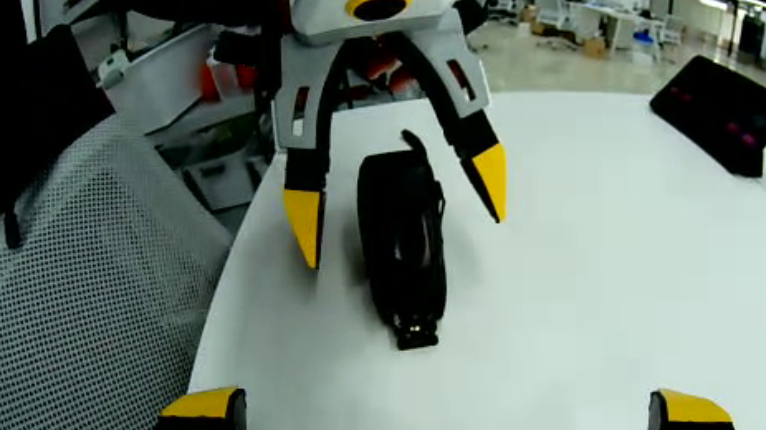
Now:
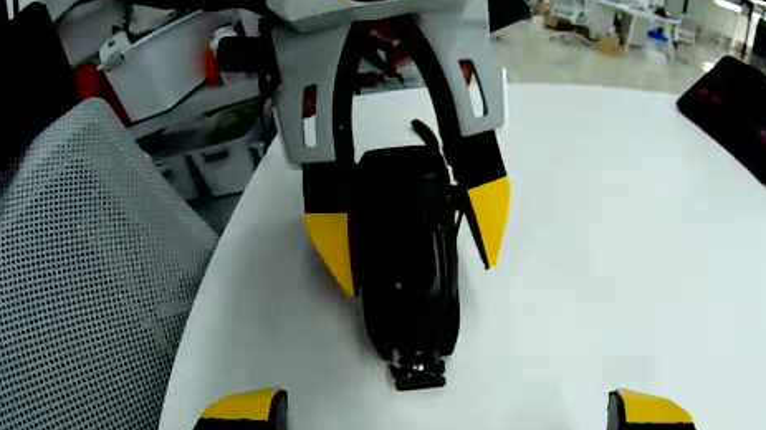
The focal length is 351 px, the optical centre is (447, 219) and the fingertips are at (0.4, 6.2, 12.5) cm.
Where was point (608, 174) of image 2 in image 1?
[581, 171]
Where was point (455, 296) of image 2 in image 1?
[442, 268]
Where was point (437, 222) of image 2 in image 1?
[425, 208]
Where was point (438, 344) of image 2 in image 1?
[432, 309]
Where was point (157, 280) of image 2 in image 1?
[176, 280]
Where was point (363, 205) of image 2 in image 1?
[363, 196]
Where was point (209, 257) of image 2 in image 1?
[225, 259]
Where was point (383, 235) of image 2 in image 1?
[380, 216]
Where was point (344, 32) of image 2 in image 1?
[340, 43]
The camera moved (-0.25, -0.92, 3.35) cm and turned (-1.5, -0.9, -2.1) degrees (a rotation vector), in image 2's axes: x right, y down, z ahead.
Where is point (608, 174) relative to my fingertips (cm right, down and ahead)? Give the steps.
Same point in image 1: (581, 171)
Lens distortion: too large to triangulate
Estimated depth: about 29.7 cm
Right of the camera: about 14.7 cm
Down from the camera: about -4.1 cm
From the fingertips = (right, down, depth) - fingertips = (14.7, -4.1, 29.7) - (0.4, 6.2, 12.5) = (14.3, -10.3, 17.2) cm
If I closed now, would that point be between the fingertips? no
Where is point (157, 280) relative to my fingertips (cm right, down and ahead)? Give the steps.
Same point in image 1: (176, 280)
Lens distortion: too large to triangulate
Estimated depth: about 18.8 cm
Right of the camera: about -21.0 cm
Down from the camera: about 4.5 cm
From the fingertips = (right, down, depth) - fingertips = (-21.0, 4.5, 18.8) - (0.4, 6.2, 12.5) = (-21.4, -1.7, 6.3) cm
If I closed now, would that point be between the fingertips? no
